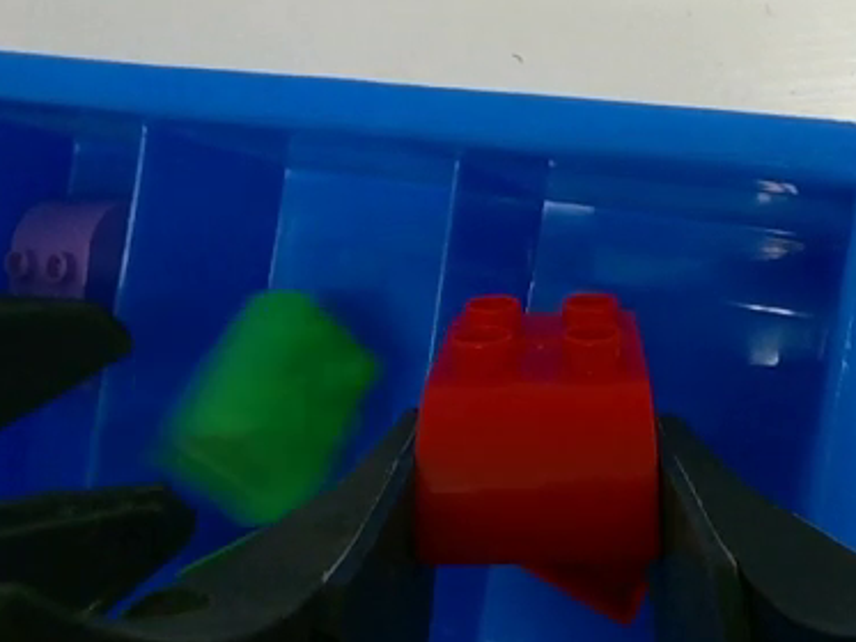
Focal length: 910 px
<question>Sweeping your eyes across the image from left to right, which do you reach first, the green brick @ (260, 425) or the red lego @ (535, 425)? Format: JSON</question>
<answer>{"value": "the green brick"}</answer>
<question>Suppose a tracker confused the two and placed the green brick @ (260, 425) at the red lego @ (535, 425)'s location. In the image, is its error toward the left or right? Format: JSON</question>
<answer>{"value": "right"}</answer>
